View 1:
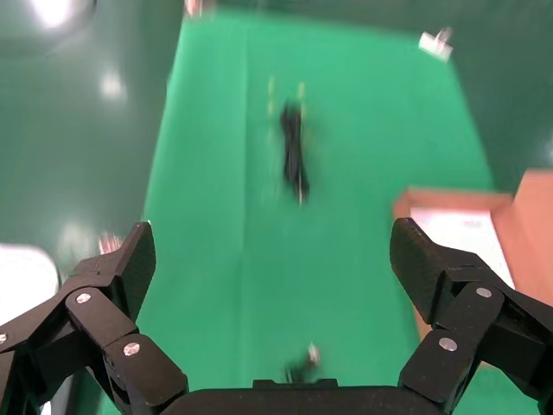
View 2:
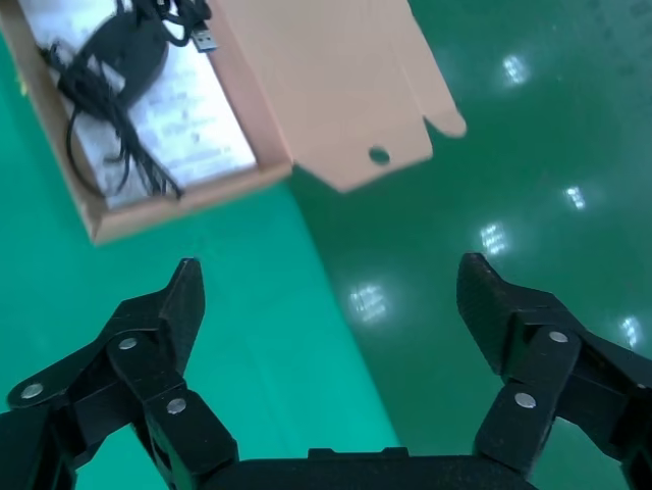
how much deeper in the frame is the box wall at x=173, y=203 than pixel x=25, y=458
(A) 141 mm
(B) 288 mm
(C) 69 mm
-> (B)
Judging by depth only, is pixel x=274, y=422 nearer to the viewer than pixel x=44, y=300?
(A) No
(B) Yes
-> (A)
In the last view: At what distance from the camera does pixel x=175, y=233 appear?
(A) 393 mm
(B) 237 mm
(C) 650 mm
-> (A)
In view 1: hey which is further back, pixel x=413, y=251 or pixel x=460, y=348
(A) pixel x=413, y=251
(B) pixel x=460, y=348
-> (A)
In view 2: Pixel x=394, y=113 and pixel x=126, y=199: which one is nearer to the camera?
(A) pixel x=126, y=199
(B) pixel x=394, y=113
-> (A)
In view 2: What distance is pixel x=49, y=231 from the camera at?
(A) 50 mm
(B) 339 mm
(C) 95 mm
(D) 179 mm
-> (B)
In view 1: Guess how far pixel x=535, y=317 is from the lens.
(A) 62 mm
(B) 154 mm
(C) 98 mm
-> (C)
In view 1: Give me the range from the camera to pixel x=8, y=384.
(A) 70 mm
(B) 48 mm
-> (A)
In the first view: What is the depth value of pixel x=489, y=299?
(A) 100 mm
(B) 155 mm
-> (A)
